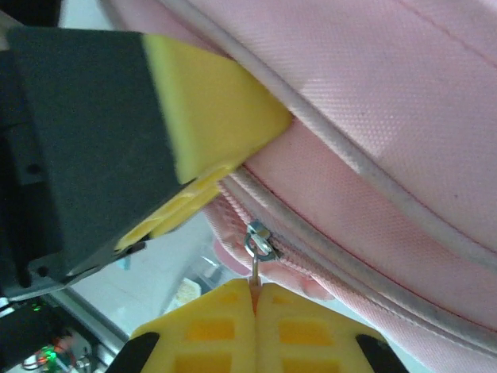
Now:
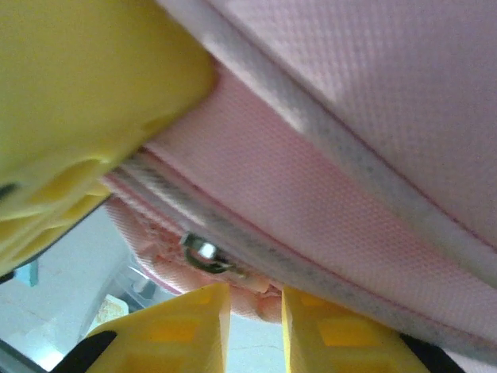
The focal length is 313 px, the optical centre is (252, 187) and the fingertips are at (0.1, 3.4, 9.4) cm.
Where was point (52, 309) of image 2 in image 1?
[140, 289]
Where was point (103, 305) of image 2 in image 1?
[181, 286]
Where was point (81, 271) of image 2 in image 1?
[164, 259]
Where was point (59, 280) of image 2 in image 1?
[146, 266]
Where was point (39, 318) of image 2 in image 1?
[129, 296]
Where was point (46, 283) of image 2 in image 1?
[136, 268]
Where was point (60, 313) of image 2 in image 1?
[146, 292]
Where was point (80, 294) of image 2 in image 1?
[162, 277]
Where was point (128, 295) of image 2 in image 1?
[200, 279]
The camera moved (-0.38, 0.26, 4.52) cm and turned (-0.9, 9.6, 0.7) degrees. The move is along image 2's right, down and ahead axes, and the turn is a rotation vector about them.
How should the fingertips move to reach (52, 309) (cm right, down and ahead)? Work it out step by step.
Match in image 1: (140, 289)
Lens distortion: small
Corrected for the turn = (140, 289) rotated by (0.9, -9.6, -0.7) degrees = (79, 293)
Parallax in x = 79 - 52 = 27 px
Pixels from centre = 79 - 252 = -173 px
Depth = (focal length * move right - pixels from centre * move ahead) / parallax = (313 * (-0.38) - (-173) * 4.52) / 27 = (-118.94 - (-781.96)) / 27 = 663.02 / 27 = 24.6 cm
Right of the camera: about -15.9 cm
Down from the camera: about 9.8 cm
From the fingertips = (right, down, depth) - fingertips = (-15.9, 9.8, 24.6) - (0.1, 3.4, 9.4) = (-16.0, 6.4, 15.2) cm
Between the fingers? no
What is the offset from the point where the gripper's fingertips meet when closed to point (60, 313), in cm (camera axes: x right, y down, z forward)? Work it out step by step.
Match in image 1: (146, 292)
Lens distortion: small
Corrected for the turn = (146, 292) rotated by (0.9, -9.6, -0.7) degrees = (86, 296)
Parallax in x = 86 - 60 = 26 px
Pixels from centre = 86 - 252 = -166 px
Depth = (focal length * move right - pixels from centre * move ahead) / parallax = (313 * (-0.38) - (-166) * 4.52) / 26 = (-118.94 - (-750.32)) / 26 = 631.38 / 26 = 24.3 cm
Right of the camera: about -15.1 cm
Down from the camera: about 9.9 cm
From the fingertips = (right, down, depth) - fingertips = (-15.1, 9.9, 24.3) - (0.1, 3.4, 9.4) = (-15.2, 6.5, 14.9) cm
Between the fingers? no
